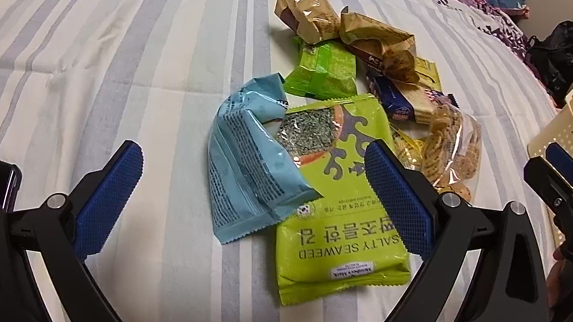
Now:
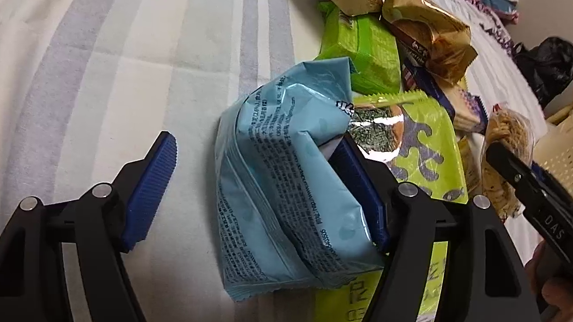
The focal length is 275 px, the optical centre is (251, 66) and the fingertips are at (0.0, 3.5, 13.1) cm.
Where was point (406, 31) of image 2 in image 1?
[362, 49]
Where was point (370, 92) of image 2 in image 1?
[326, 98]
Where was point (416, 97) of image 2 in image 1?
[362, 98]
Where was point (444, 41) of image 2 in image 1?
[390, 51]
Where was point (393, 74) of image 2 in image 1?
[348, 83]
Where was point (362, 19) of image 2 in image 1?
[323, 45]
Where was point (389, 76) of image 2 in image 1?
[345, 85]
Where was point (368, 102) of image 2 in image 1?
[323, 105]
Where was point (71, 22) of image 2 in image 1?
[116, 67]
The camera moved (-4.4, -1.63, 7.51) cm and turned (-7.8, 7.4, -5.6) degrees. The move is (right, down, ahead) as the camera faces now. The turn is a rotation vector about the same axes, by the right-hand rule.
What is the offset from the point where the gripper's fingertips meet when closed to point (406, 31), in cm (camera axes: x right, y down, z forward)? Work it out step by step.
Same point in image 1: (362, 49)
Lens distortion: too large to triangulate
Estimated depth ≈ 19.5 cm
Right of the camera ≈ 12.5 cm
Down from the camera ≈ -2.8 cm
From the fingertips = (right, down, depth) - fingertips = (12.5, -2.8, 19.5) - (0.0, 3.5, 13.1) = (12.5, -6.3, 6.4) cm
Between the fingers? no
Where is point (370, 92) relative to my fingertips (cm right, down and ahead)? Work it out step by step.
Same point in image 1: (326, 98)
Lens distortion: small
With the camera's turn undone = (326, 98) rotated by (7.8, -7.4, 5.6) degrees = (287, 65)
Disparity in x = 287 - 370 = -83 px
Pixels from centre = 287 - 251 = 36 px
Depth = (focal length · move right - pixels from centre · move ahead) / disparity = (275 · (-4.4) - 36 · 7.51) / (-83) = (-1210 - 270.36) / (-83) = -1480.36 / (-83) = 17.8 cm
Right of the camera ≈ 8.3 cm
Down from the camera ≈ 1.8 cm
From the fingertips = (right, down, depth) - fingertips = (8.3, 1.8, 17.8) - (0.0, 3.5, 13.1) = (8.3, -1.7, 4.7) cm
Between the fingers? no
